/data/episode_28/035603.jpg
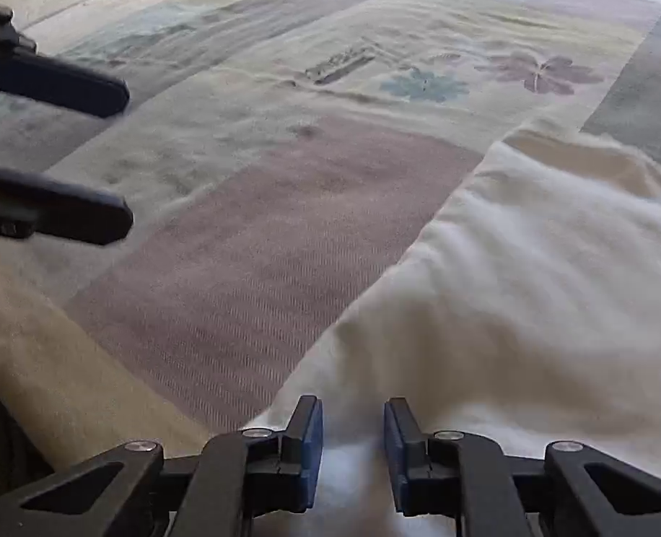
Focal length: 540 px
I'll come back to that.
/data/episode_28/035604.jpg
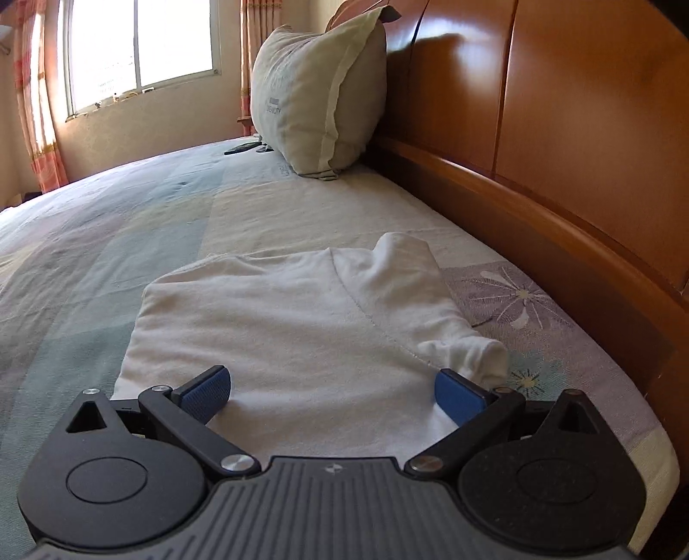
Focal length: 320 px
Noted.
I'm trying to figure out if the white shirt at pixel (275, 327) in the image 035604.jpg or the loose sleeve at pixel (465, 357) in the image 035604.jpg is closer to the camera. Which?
the loose sleeve
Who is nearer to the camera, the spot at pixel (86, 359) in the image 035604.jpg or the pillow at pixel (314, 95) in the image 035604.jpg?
the spot at pixel (86, 359) in the image 035604.jpg
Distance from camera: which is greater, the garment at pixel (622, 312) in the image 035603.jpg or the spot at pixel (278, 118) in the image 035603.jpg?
the spot at pixel (278, 118) in the image 035603.jpg
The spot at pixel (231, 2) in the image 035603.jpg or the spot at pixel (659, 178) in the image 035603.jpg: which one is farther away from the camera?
the spot at pixel (231, 2) in the image 035603.jpg
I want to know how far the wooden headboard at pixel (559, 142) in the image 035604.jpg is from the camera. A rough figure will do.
9 in
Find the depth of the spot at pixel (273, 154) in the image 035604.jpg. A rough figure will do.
32 in
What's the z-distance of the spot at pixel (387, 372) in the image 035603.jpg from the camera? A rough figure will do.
7 in
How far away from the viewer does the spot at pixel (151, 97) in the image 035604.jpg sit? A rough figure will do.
71 in
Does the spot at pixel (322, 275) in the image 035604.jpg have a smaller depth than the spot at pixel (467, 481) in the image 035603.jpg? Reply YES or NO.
NO
